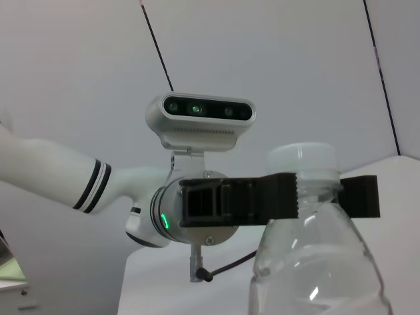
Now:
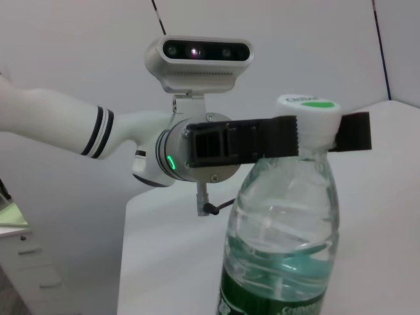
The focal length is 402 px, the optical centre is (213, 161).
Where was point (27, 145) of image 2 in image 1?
[30, 197]
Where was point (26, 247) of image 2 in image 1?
[25, 303]
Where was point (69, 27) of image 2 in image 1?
[78, 82]
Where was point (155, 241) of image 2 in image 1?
[153, 301]
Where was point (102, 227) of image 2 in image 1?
[101, 284]
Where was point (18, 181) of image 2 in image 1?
[18, 234]
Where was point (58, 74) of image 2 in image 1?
[65, 127]
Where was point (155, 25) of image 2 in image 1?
[162, 80]
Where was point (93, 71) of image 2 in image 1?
[99, 124]
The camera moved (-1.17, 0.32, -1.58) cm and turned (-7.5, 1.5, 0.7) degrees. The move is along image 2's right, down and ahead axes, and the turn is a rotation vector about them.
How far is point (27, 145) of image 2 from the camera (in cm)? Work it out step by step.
Match in image 1: (30, 197)
Lens distortion: small
Corrected for the turn = (30, 197) rotated by (7.5, -1.5, -0.7) degrees = (18, 147)
Disparity in x = 18 - 27 = -9 px, too small to triangulate
Depth by eye ≈ 78.9 cm
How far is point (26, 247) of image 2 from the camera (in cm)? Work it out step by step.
Match in image 1: (25, 303)
Lens distortion: small
Corrected for the turn = (25, 303) rotated by (7.5, -1.5, -0.7) degrees = (21, 250)
Disparity in x = 21 - 26 = -5 px, too small to triangulate
Depth by eye ≈ 145.7 cm
